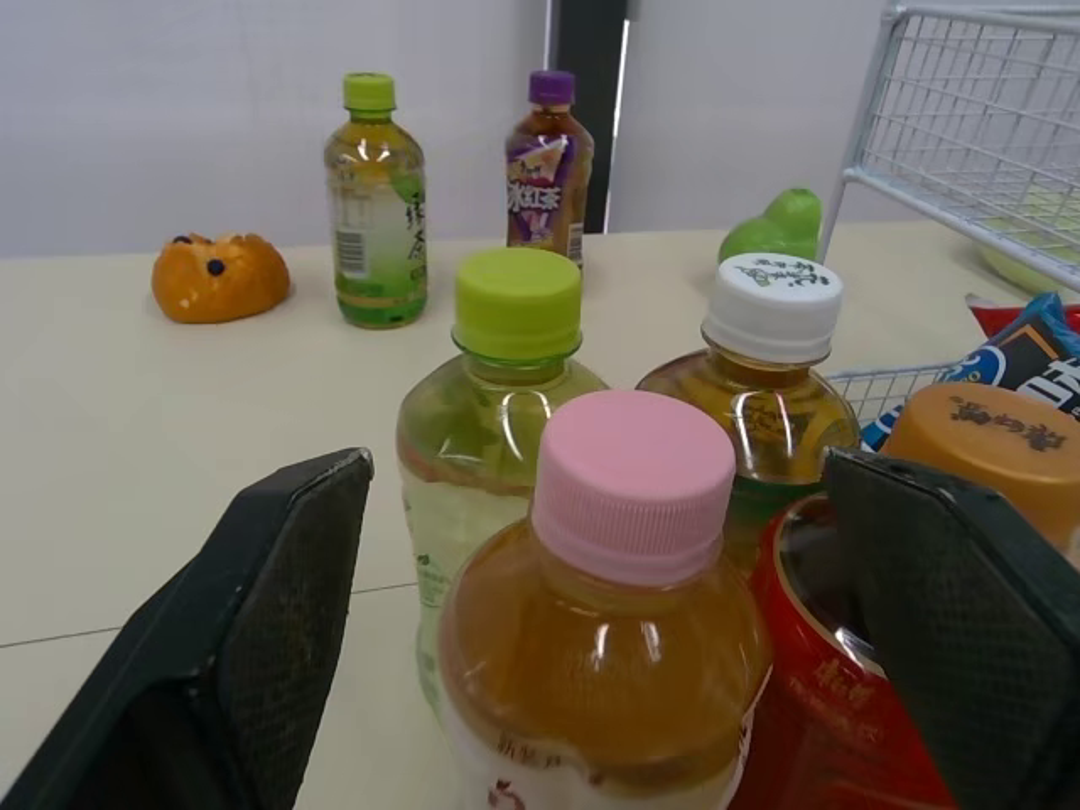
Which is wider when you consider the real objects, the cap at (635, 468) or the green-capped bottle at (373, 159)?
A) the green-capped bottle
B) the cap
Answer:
A) the green-capped bottle
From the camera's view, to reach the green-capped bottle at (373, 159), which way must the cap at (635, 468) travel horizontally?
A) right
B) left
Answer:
B) left
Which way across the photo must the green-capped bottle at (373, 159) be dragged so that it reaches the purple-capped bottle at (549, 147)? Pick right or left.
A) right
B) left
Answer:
A) right
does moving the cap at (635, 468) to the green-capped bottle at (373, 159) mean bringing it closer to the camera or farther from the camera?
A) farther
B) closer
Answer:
A) farther
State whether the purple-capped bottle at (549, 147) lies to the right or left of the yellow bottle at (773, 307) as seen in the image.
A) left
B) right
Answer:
A) left
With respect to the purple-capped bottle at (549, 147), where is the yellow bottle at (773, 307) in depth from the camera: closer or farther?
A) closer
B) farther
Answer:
A) closer
